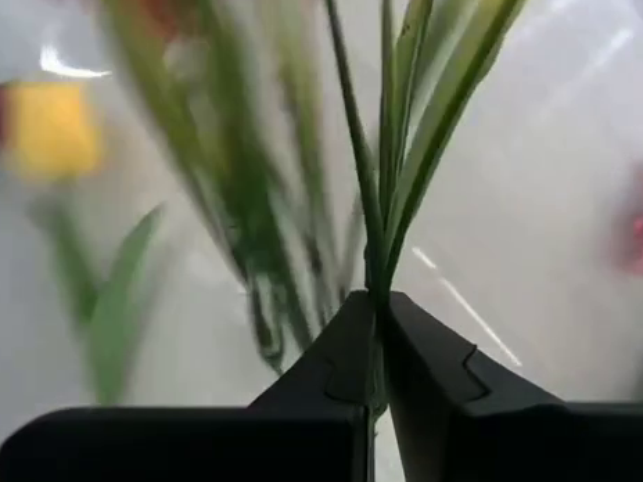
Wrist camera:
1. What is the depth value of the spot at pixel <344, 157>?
roughly 234 millimetres
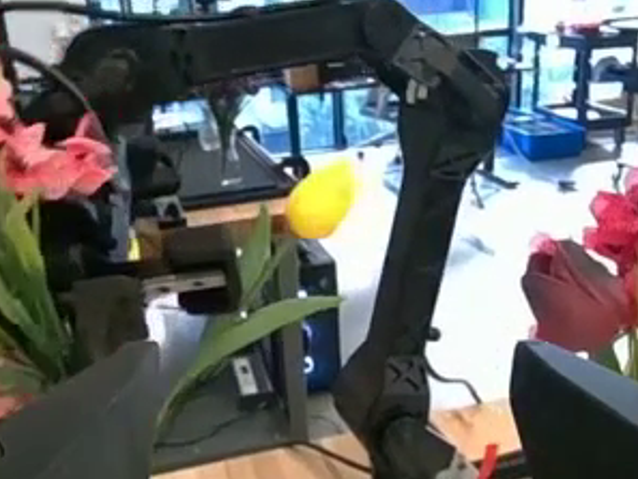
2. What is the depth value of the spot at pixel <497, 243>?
roughly 3508 millimetres
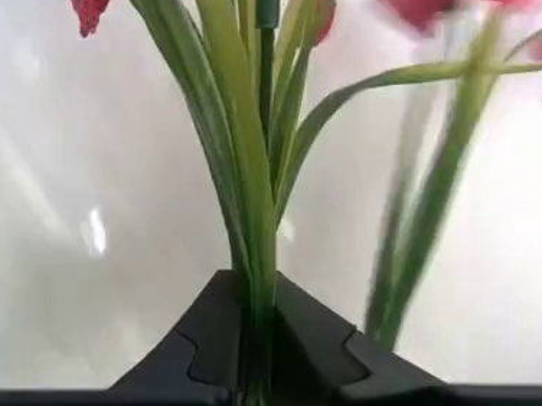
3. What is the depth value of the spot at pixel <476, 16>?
roughly 201 millimetres
